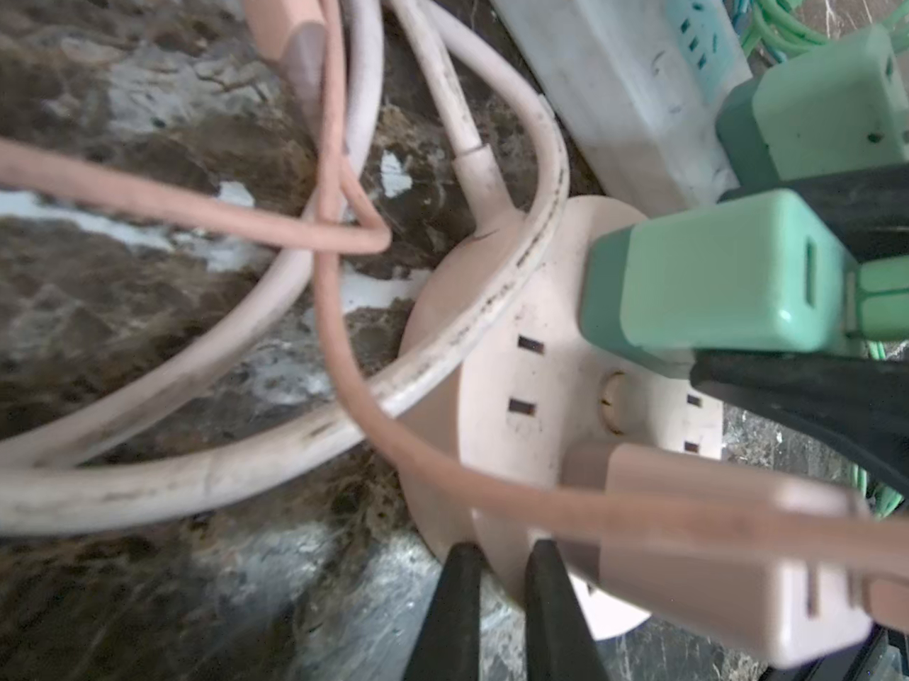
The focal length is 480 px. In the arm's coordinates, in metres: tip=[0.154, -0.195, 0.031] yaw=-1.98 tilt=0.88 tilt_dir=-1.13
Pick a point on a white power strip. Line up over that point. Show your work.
White power strip: pixel (630, 49)
Where the gripper would land: (495, 576)
Offset right in the image ~ 0.044 m
Offset up in the image ~ 0.123 m
Image right, in the arm's axes = (cos(yaw), sin(yaw)) = (cos(-1.98), sin(-1.98)) = (-0.398, -0.917)
Image up, in the arm's axes = (-sin(yaw), cos(yaw)) = (0.917, -0.398)
Move = offset right * image right + offset up * image up = 0.044 * (-0.398, -0.917) + 0.123 * (0.917, -0.398) = (0.095, -0.089) m
Goal = tip + move = (0.154, -0.195) + (0.095, -0.089) = (0.249, -0.284) m
Length of the move = sqrt(0.095**2 + (-0.089)**2) = 0.130 m
Lined up already (within 0.02 m)? 0.130 >= 0.02, so no
